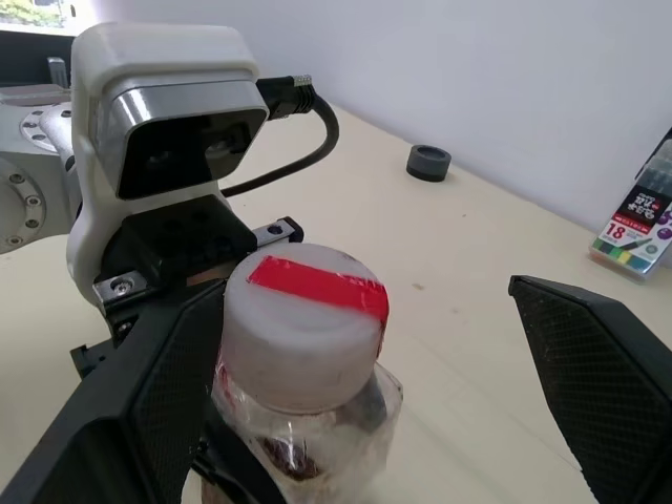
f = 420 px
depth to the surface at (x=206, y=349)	8.1 cm
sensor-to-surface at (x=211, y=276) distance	14.3 cm
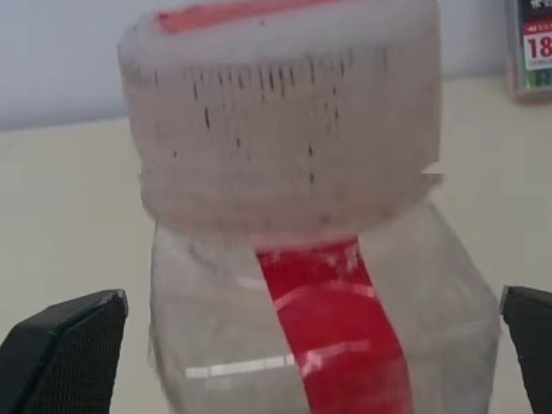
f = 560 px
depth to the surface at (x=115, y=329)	9.5 cm
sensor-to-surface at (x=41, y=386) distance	6.6 cm
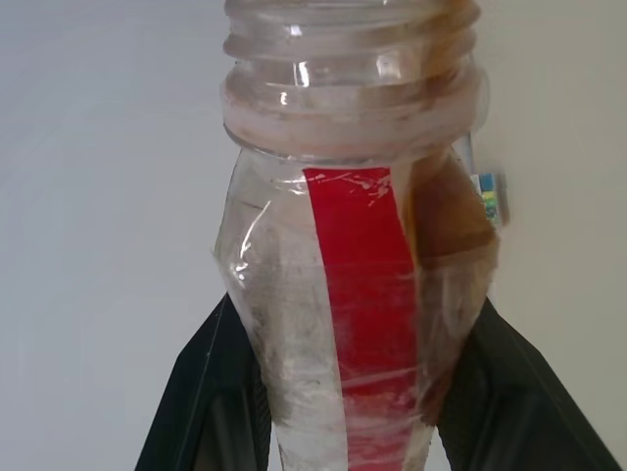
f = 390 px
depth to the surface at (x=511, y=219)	51.0 cm
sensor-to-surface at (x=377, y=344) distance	6.4 cm
